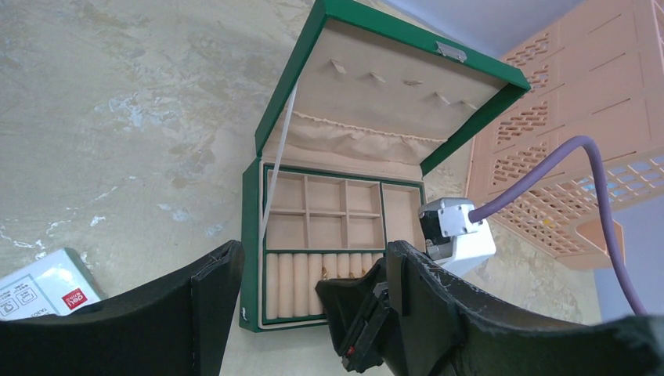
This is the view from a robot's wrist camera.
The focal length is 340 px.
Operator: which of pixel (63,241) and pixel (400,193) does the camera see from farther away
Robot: pixel (400,193)
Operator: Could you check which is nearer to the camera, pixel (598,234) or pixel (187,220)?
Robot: pixel (187,220)
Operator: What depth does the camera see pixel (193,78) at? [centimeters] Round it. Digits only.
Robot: 40
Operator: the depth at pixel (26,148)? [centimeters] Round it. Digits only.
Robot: 30
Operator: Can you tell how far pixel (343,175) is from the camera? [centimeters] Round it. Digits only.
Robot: 39
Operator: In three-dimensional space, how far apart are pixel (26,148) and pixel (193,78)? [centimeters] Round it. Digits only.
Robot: 17
